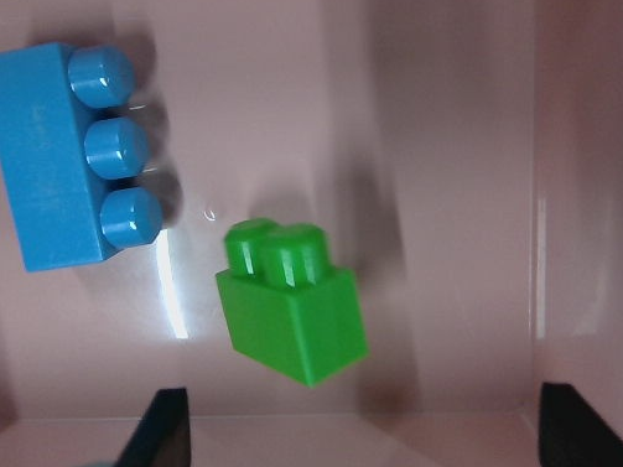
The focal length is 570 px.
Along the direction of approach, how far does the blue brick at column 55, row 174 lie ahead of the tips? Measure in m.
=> 0.091 metres forward.
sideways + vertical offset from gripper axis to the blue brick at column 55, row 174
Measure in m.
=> Shift 0.125 metres to the left and 0.058 metres up.
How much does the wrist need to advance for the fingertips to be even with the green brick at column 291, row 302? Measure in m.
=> Close to 0.053 metres.
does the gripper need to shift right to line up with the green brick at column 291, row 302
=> Nope.
